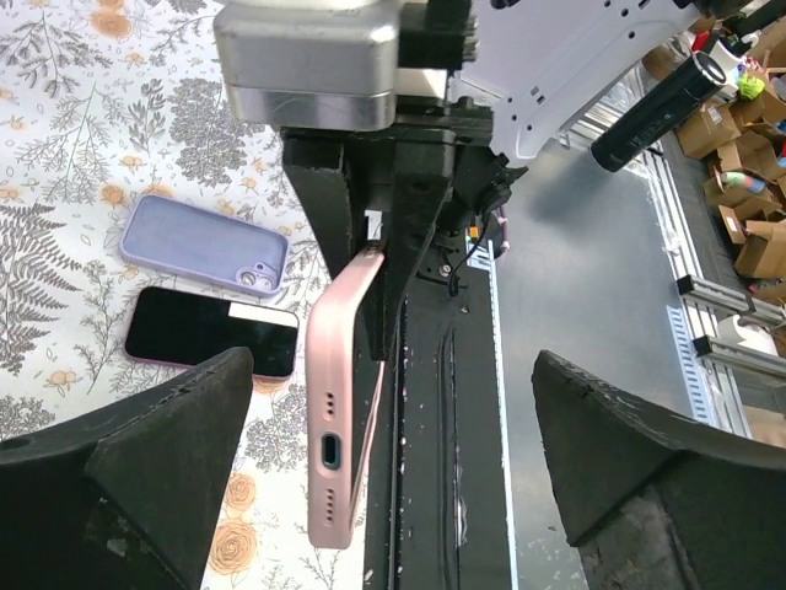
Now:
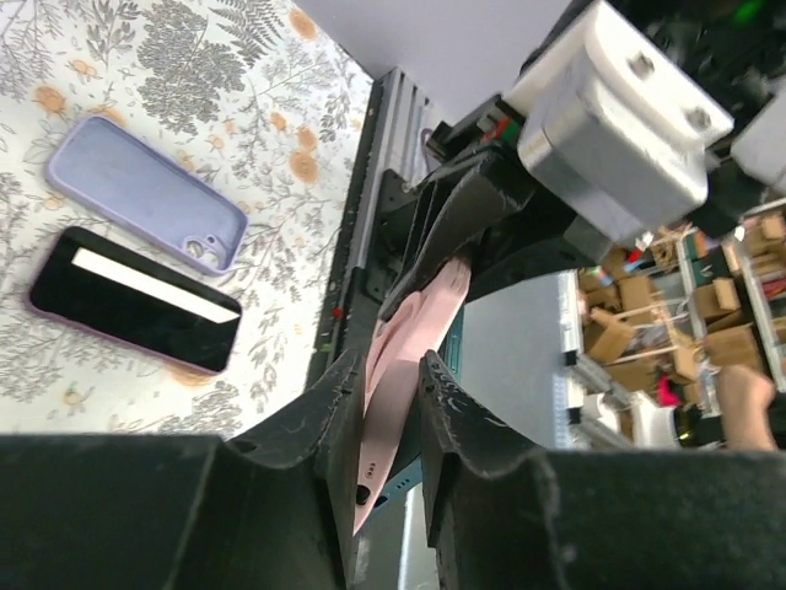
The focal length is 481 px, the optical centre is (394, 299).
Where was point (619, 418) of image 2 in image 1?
[772, 338]
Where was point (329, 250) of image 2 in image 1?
hidden
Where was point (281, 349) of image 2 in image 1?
hidden
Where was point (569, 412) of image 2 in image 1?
[694, 343]
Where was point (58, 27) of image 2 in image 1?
[107, 137]
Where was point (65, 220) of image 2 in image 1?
[142, 284]
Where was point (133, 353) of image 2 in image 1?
hidden
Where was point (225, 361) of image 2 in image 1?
[291, 367]
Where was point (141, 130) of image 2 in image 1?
[185, 195]
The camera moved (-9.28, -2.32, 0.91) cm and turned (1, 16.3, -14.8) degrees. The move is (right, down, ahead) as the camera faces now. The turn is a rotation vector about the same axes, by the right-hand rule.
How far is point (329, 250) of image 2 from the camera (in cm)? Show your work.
In image 1: hidden, so can't triangulate
Depth by eye ≈ 53.5 cm
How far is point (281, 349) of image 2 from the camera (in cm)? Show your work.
In image 1: hidden, so can't triangulate
Depth by eye ≈ 45.1 cm
